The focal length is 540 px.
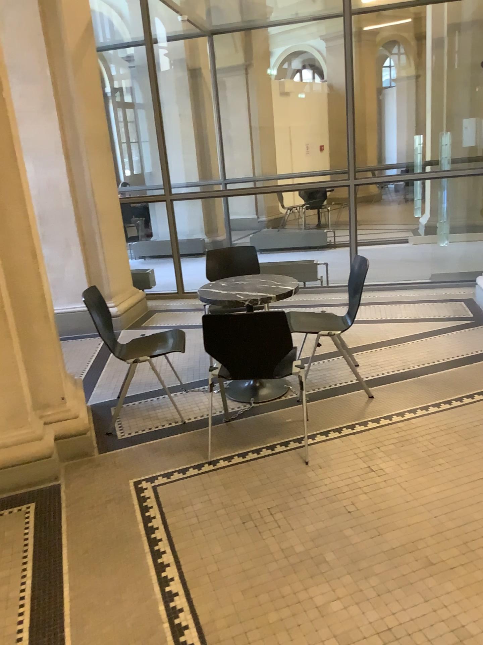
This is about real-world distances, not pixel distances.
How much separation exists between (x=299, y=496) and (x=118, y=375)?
2094 millimetres

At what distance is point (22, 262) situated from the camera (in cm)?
270

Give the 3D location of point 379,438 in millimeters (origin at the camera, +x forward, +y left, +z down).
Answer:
(2854, -744, 655)

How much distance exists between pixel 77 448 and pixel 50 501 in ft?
1.13

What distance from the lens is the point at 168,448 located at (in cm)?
295

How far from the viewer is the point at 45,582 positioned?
207cm

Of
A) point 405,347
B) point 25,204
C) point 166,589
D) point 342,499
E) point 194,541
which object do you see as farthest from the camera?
point 405,347

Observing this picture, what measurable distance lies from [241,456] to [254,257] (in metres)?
2.02

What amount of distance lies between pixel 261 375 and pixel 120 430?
1051 mm

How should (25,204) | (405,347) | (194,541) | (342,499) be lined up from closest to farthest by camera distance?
1. (194,541)
2. (342,499)
3. (25,204)
4. (405,347)

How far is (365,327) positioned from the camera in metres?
4.57

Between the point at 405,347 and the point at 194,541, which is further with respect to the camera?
the point at 405,347

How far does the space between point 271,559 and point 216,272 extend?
8.43ft

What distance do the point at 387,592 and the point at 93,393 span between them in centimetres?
255

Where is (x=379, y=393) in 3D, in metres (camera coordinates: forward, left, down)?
(3.38, -0.88, 0.49)

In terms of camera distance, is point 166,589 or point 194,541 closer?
point 166,589

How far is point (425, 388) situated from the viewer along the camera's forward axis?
337cm

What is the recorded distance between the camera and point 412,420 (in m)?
3.00

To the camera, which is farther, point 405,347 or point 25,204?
point 405,347

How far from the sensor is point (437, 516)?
7.27ft

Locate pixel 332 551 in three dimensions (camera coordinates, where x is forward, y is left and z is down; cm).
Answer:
(208, -36, 92)

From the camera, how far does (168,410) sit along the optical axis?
3.40 meters

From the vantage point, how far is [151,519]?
7.74ft
